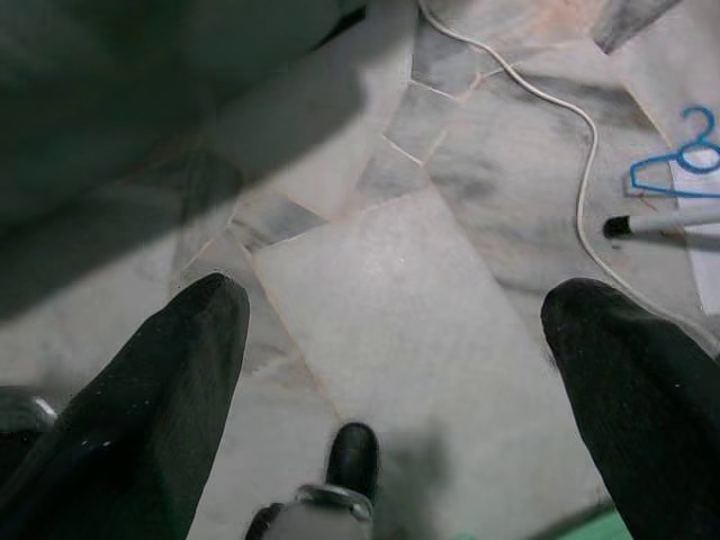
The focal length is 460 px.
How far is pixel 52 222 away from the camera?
30.57 inches

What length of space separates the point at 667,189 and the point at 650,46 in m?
0.227

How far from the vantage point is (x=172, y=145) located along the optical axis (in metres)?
0.744

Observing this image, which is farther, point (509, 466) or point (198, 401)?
point (509, 466)

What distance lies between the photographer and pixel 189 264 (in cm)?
70.8

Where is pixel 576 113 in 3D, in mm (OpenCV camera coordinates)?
(331, -238, 705)

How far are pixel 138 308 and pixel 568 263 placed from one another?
2.147 ft

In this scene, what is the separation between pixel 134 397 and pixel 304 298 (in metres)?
0.629

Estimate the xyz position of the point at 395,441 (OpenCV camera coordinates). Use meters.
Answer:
(0.049, 0.248, 0.658)

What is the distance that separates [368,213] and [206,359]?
629 mm

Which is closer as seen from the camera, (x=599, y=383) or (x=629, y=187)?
(x=599, y=383)

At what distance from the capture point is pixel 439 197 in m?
0.696

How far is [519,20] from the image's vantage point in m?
0.720

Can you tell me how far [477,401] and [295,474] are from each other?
0.921ft

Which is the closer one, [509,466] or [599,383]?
[599,383]

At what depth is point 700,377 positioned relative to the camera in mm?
64

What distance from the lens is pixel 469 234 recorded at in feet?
2.257

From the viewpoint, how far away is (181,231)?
71.8 cm

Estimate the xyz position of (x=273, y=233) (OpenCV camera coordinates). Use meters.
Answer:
(-0.132, -0.052, 0.701)

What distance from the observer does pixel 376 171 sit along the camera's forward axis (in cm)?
70.4

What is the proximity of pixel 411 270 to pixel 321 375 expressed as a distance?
20.2cm
